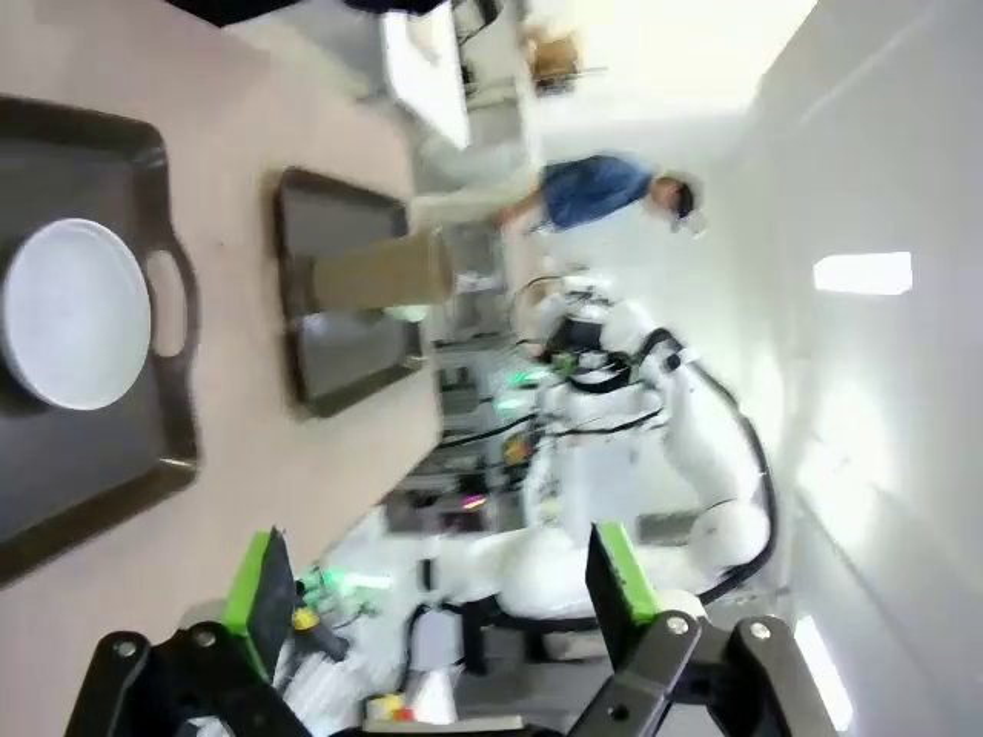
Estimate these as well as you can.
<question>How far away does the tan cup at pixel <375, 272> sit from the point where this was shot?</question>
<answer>59.8cm</answer>
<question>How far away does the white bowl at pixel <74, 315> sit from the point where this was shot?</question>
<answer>29.1cm</answer>
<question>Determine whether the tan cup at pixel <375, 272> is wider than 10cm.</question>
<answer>No</answer>
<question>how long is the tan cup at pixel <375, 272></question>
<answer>17.0cm</answer>
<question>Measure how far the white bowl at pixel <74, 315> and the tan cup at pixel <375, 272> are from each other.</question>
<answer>34.8cm</answer>
